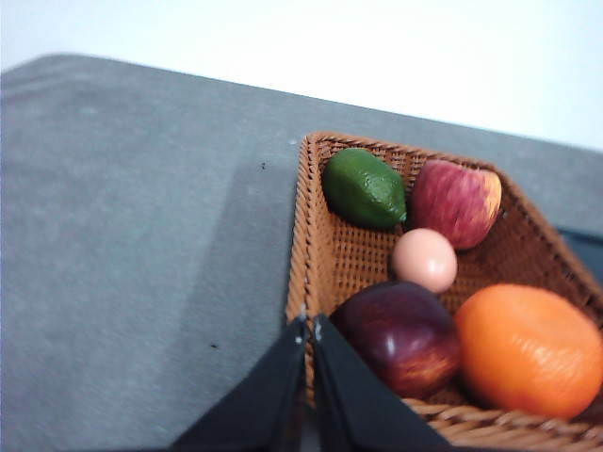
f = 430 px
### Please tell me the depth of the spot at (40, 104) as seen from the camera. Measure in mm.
Maybe 487 mm.

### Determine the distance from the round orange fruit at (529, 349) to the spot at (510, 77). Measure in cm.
Somewhere around 60 cm.

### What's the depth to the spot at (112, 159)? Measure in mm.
Its depth is about 414 mm.

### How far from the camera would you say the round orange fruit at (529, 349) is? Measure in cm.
Approximately 21 cm.

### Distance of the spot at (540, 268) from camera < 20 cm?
No.

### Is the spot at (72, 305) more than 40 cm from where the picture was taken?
No.

